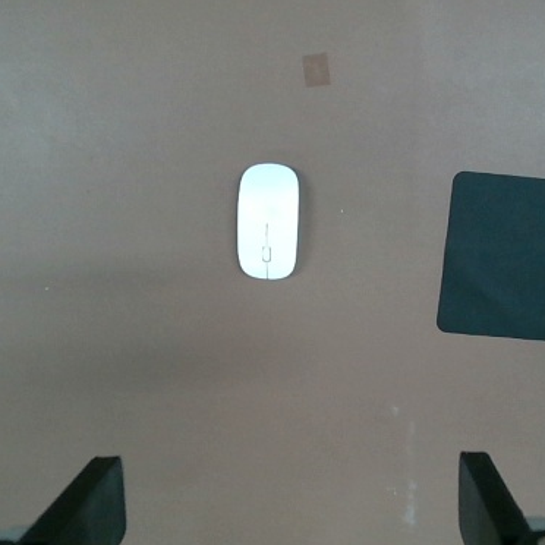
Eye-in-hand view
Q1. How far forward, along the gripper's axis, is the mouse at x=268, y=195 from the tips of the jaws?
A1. 39.2 centimetres

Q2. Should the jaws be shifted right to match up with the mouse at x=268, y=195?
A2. no

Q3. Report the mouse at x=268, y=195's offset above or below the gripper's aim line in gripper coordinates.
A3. up by 8.0 centimetres

